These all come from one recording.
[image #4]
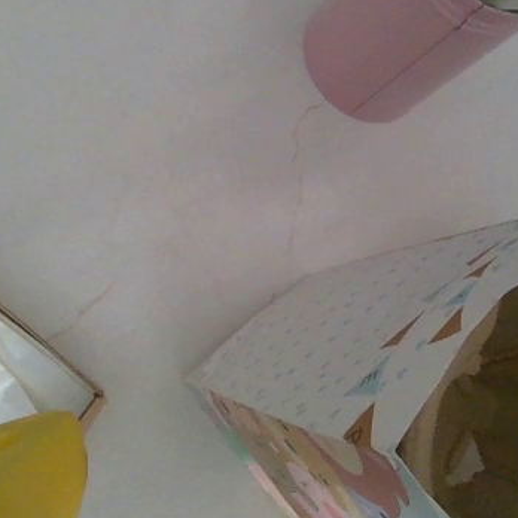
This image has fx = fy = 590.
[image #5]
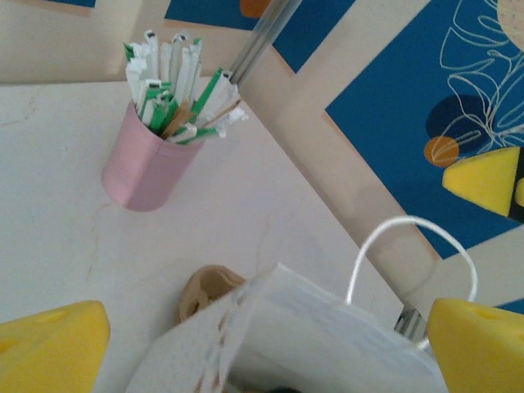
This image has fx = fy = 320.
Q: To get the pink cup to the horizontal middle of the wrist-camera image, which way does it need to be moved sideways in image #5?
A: Right.
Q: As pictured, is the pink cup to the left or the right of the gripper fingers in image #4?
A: Right.
